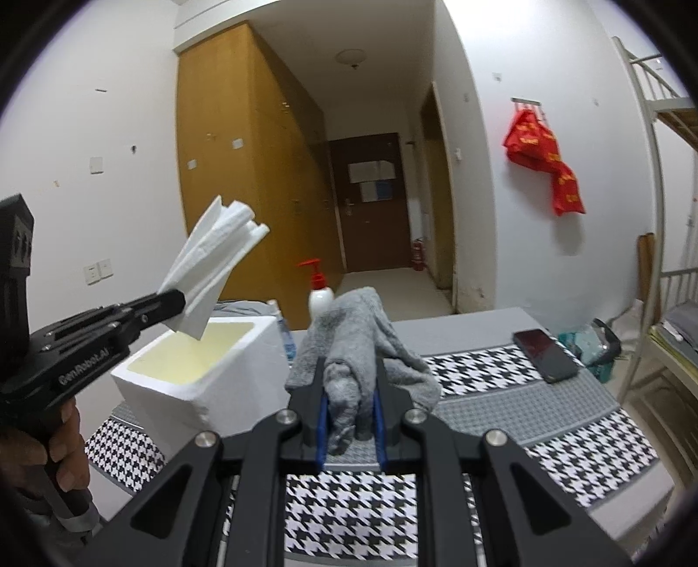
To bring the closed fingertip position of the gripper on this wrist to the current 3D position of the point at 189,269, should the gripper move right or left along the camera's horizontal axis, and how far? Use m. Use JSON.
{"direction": "left", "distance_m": 0.120}

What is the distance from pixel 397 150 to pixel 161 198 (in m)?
3.207

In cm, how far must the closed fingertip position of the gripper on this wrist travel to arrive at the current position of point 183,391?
16.6

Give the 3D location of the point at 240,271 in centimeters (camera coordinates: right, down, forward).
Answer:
(-67.6, -15.9, 156.1)

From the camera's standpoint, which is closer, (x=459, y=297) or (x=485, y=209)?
(x=485, y=209)

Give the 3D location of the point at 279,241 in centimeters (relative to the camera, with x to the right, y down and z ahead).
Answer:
(-45.8, -36.3, 169.2)

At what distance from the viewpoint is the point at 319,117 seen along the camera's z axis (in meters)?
3.048

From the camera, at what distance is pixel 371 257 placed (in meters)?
3.984

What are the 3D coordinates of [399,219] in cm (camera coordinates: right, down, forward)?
(73.4, -113.2, 375.2)

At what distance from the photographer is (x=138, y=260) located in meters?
1.093

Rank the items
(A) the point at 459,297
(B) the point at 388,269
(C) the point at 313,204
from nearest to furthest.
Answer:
(A) the point at 459,297
(C) the point at 313,204
(B) the point at 388,269

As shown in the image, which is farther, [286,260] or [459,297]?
[459,297]

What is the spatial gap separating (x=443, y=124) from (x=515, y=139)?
928mm

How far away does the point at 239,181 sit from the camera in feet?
4.479

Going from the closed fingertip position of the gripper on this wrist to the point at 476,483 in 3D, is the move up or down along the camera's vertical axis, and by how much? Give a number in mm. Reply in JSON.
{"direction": "down", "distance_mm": 20}

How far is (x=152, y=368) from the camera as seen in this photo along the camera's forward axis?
281mm

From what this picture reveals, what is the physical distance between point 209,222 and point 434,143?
9.258 feet

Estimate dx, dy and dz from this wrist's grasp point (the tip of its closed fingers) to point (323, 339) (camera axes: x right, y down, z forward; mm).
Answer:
(-15, -15, 5)

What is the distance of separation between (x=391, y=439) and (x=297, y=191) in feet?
7.493

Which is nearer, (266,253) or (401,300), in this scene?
(266,253)

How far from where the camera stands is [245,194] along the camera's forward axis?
139.1cm

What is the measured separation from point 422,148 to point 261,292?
2.360 meters

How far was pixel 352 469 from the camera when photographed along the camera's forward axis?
271 mm

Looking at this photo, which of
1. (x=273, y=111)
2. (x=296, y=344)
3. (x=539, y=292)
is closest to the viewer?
(x=296, y=344)

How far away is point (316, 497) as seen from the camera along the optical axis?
0.235 meters

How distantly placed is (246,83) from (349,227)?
9.253 feet

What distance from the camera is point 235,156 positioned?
1.315 meters
